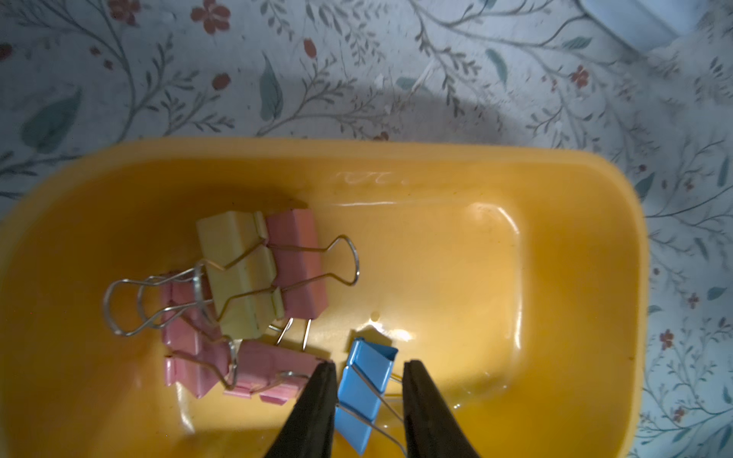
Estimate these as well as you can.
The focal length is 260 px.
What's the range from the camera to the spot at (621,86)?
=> 201 mm.
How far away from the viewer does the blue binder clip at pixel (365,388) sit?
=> 146 mm.
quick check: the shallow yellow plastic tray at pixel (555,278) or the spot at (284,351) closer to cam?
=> The spot at (284,351).
